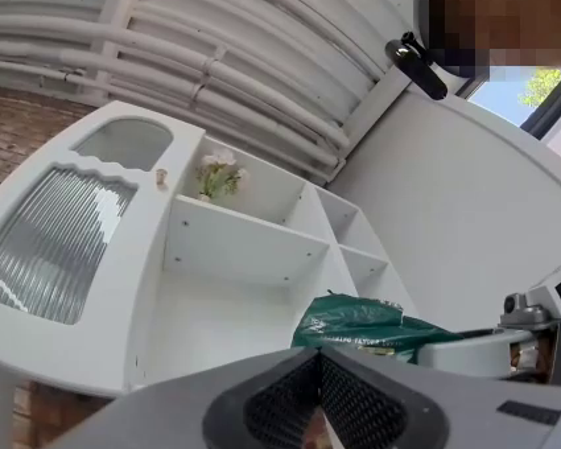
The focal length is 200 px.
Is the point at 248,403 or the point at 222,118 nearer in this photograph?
the point at 248,403

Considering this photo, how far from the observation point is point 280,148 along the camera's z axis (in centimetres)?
137.2

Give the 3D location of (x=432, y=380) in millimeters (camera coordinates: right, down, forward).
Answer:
(56, 61, 49)

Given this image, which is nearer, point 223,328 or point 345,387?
point 345,387

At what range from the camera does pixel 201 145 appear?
2.021ft

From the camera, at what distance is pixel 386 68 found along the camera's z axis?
128.6 centimetres

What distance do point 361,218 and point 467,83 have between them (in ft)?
4.890

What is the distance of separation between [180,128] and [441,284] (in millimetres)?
1235

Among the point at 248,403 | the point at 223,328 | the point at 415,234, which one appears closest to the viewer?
the point at 248,403

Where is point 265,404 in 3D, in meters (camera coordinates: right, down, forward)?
(-0.008, 0.068, 0.059)

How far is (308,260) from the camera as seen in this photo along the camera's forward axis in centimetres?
58.3

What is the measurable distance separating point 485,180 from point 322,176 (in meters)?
1.085

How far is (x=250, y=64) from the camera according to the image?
4.236ft

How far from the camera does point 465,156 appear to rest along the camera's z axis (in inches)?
30.38

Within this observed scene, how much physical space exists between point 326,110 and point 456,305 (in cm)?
168.6

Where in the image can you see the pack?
(359, 322)

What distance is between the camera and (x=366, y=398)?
0.186 feet

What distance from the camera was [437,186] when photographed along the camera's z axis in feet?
2.939

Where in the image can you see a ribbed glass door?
(53,242)
